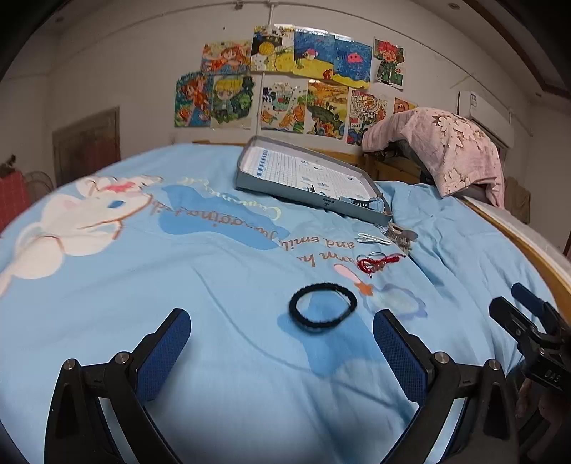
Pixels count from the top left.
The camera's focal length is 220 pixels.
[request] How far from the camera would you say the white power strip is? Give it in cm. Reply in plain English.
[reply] I can't see the white power strip here.
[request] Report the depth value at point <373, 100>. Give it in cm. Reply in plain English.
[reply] Estimated at 108.8 cm.
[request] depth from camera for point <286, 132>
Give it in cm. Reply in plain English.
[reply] Close to 120.9 cm.
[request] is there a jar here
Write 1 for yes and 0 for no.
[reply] 0
